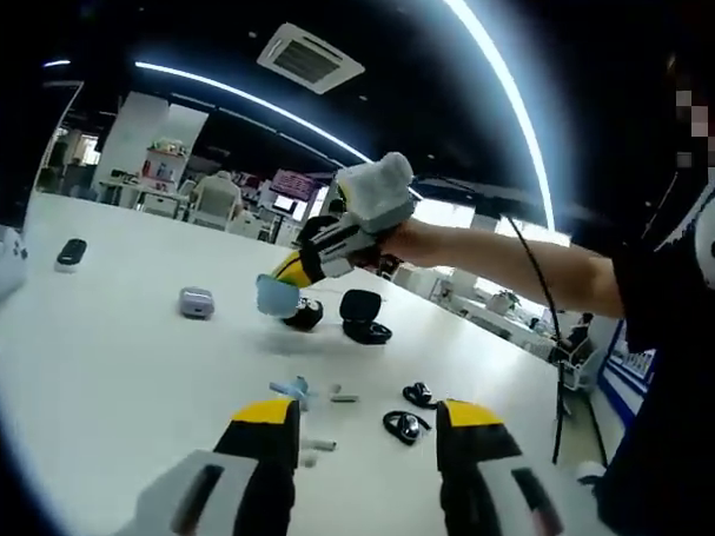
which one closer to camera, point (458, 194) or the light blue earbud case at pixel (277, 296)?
the light blue earbud case at pixel (277, 296)
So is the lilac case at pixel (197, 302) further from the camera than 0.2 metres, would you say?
yep
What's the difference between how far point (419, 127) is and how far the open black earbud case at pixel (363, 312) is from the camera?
about 2.473 metres
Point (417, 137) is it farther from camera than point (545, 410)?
yep
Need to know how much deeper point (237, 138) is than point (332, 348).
about 4.375 metres
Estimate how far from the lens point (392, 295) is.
about 0.918 metres
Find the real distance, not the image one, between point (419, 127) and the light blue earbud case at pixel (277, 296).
about 3.382 metres
